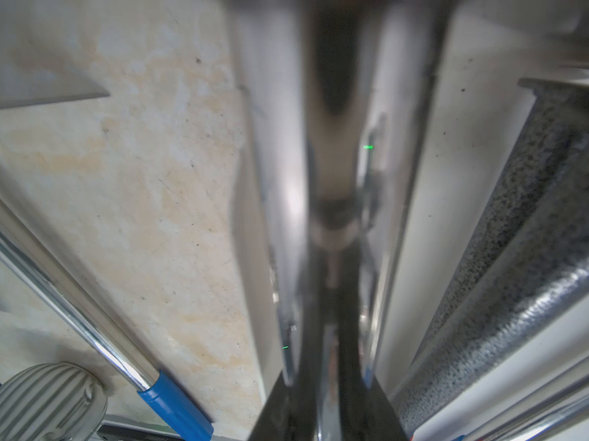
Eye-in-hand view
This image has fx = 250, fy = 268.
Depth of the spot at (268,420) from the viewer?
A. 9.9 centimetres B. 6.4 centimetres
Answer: B
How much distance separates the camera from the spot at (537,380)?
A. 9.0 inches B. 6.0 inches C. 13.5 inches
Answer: B
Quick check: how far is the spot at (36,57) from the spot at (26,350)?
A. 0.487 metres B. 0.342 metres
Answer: B
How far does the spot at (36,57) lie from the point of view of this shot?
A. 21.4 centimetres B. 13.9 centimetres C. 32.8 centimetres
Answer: B
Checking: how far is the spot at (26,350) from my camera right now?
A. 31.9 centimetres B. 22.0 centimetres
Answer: A
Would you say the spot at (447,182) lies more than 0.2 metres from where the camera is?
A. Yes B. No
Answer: B
